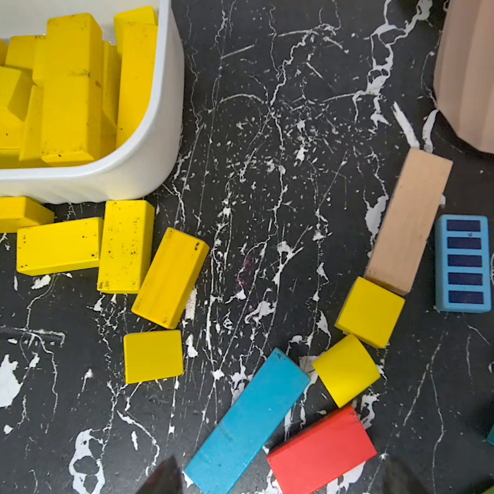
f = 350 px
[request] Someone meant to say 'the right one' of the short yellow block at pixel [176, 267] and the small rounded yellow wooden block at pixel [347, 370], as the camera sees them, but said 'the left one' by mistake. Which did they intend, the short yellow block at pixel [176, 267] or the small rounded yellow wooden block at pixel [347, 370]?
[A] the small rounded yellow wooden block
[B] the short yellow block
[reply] A
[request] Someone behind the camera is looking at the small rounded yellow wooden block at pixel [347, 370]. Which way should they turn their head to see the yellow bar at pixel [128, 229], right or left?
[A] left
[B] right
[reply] A
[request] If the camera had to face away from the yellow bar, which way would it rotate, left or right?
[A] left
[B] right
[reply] B
